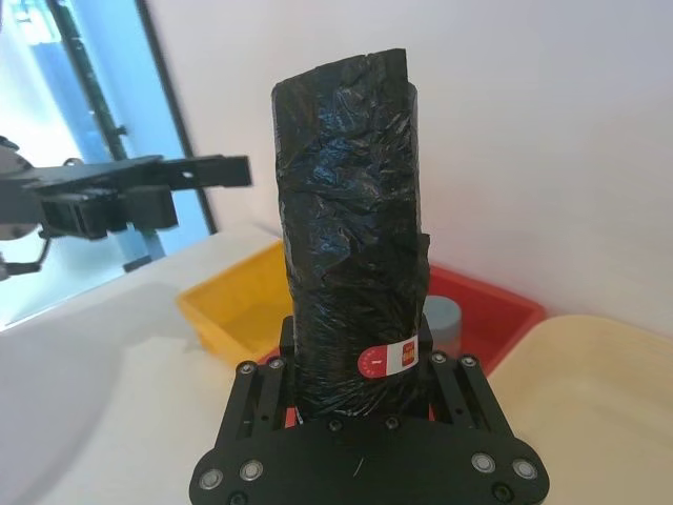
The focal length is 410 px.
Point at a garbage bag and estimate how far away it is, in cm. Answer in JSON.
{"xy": [344, 115], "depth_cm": 11.2}
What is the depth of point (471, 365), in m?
0.146
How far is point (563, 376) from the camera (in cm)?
38.7
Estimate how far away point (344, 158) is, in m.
0.115
